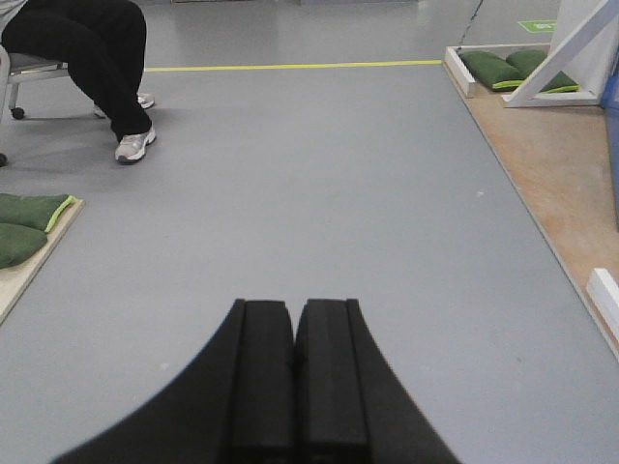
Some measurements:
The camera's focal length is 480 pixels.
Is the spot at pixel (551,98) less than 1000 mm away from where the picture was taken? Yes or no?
no
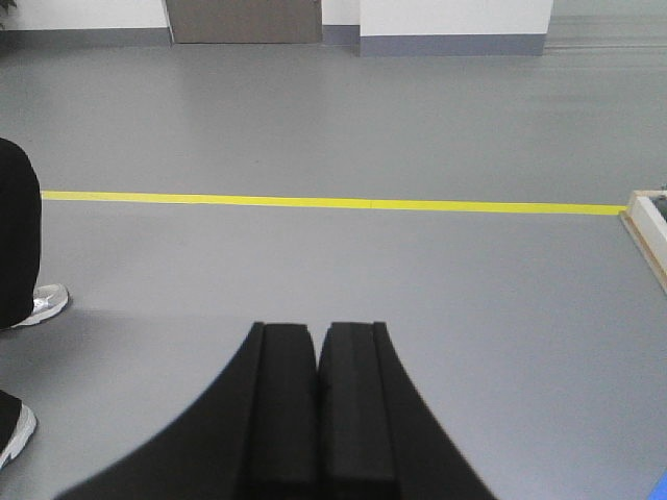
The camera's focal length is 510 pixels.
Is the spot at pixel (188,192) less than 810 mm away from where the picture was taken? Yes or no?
no
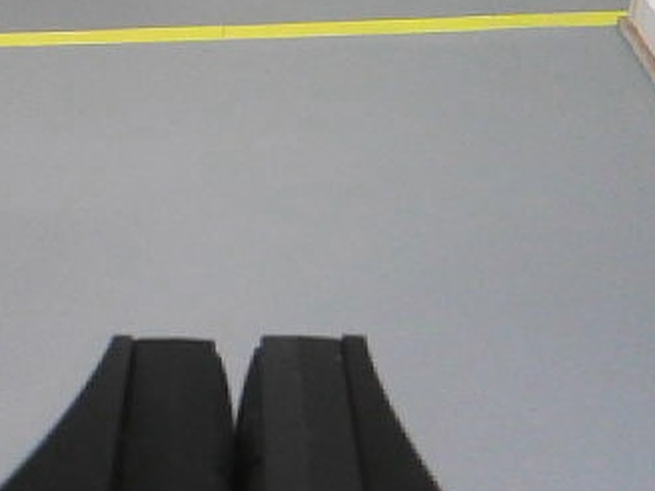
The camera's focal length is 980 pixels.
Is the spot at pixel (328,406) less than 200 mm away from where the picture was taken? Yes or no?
yes
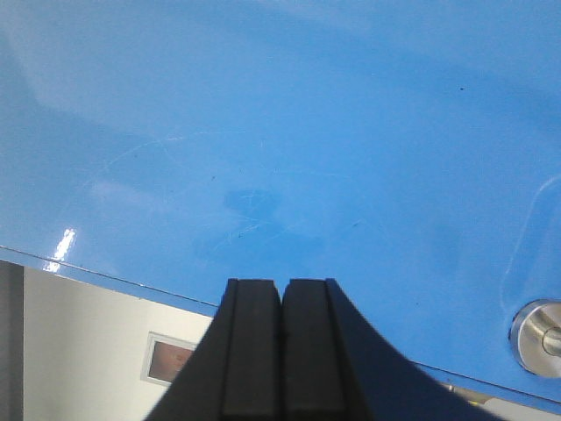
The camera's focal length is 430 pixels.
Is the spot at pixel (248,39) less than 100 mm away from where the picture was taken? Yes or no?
no
